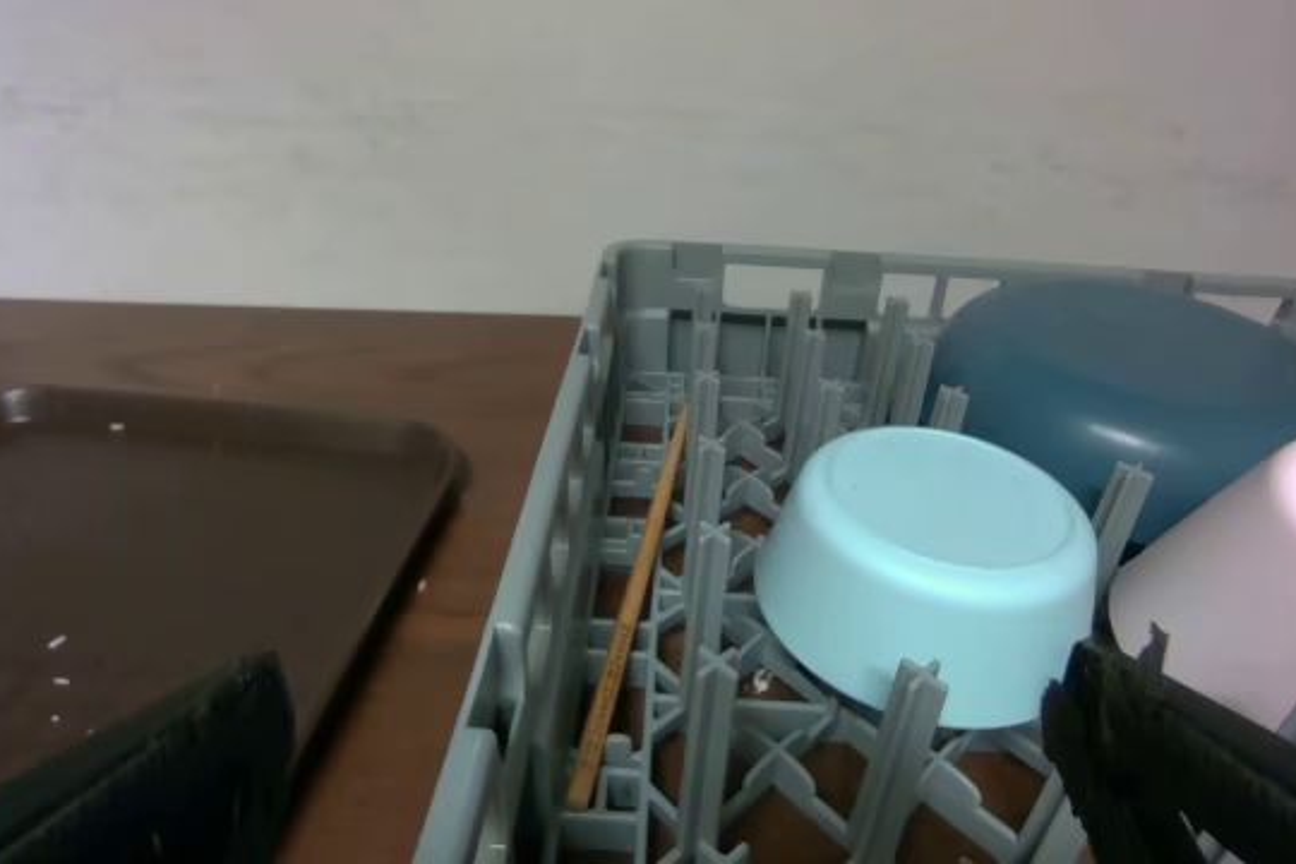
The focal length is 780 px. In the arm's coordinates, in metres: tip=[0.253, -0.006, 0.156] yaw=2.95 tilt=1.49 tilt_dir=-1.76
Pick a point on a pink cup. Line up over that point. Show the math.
Pink cup: at (1280, 584)
Spot straight below the gripper: below the image
Error right in the image ~ 0.179 m
Error up in the image ~ 0.106 m
Image right, in the arm's axes = (cos(yaw), sin(yaw)) = (cos(2.95), sin(2.95)) = (-0.982, 0.190)
Image up, in the arm's axes = (-sin(yaw), cos(yaw)) = (-0.190, -0.982)
Move = error right * image right + error up * image up = 0.179 * (-0.982, 0.190) + 0.106 * (-0.190, -0.982) = (-0.196, -0.070) m
New position = tip + move = (0.253, -0.006) + (-0.196, -0.070) = (0.057, -0.076) m
Length of the move = sqrt((-0.196)**2 + (-0.070)**2) = 0.208 m
Lined up before moving (within 0.02 m)? 0.208 >= 0.02, so no
